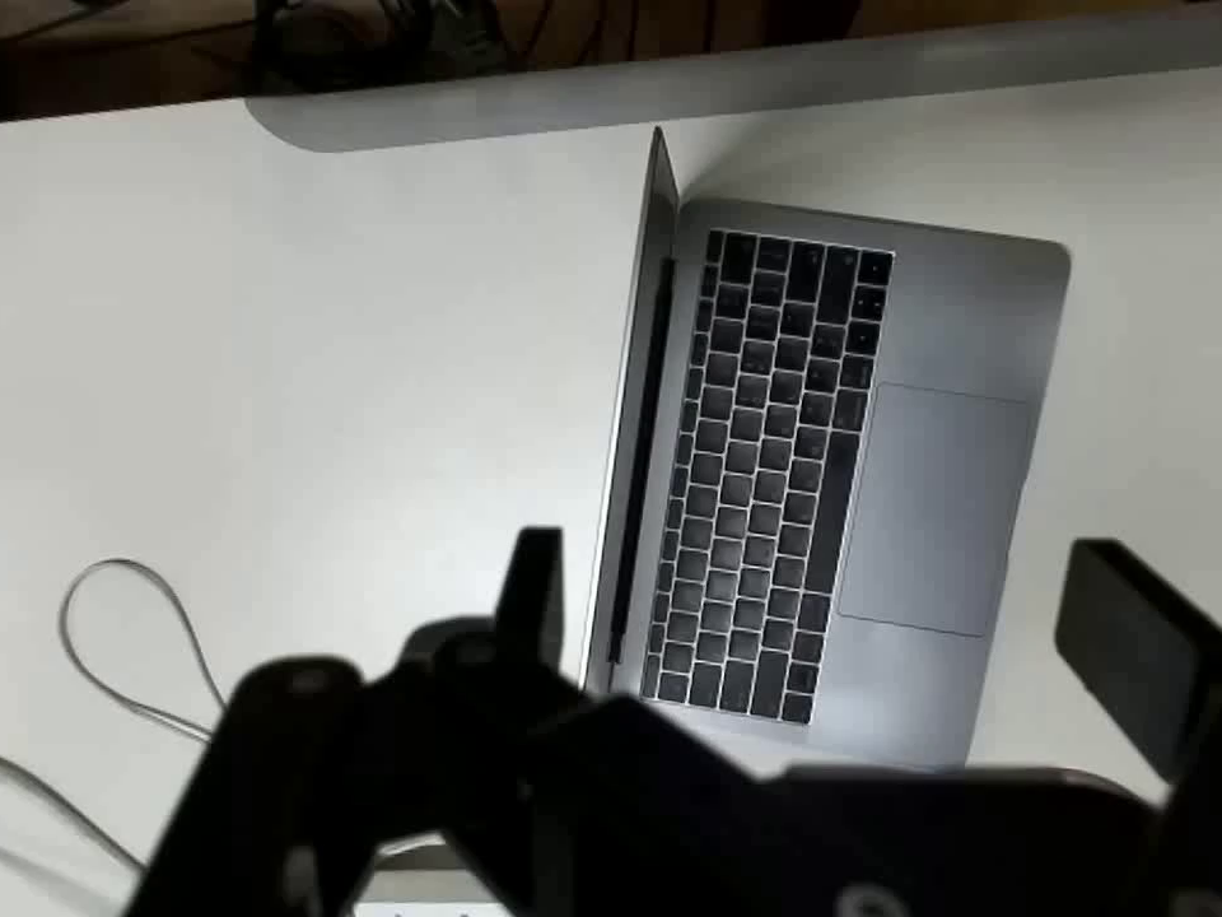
**Question:** How far does the camera sit from the black-keyed keyboard?
(A) 0.318 metres (B) 0.846 metres (C) 0.519 metres
**Answer:** C

**Question:** i wonder if the black-keyed keyboard is wider than 0.06 metres
(A) No (B) Yes
**Answer:** B

